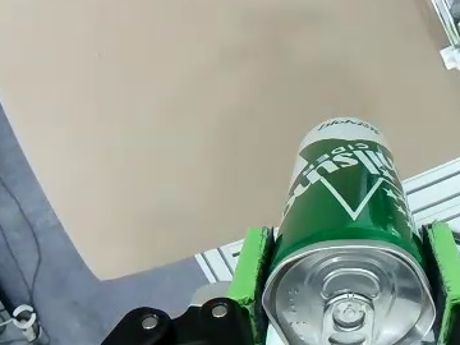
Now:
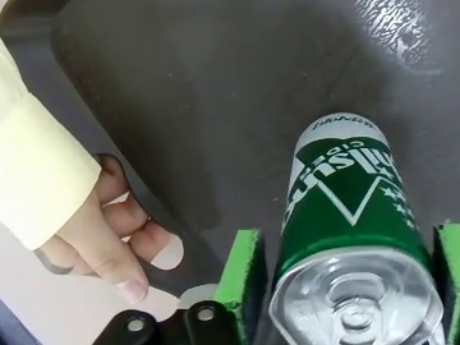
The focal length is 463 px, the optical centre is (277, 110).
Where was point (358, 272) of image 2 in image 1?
moved
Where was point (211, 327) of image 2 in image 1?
on the gripper
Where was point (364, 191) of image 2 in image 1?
on the gripper
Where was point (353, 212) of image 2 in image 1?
moved
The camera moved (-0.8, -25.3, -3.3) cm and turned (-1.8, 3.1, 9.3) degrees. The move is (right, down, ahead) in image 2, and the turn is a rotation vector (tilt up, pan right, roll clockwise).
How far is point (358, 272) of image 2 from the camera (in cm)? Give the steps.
In image 1: it moved, so can't triangulate
Depth by eye ≈ 11.3 cm
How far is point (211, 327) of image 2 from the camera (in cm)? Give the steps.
In image 1: it moves with the camera, so can't triangulate
Depth by eye ≈ 9.9 cm
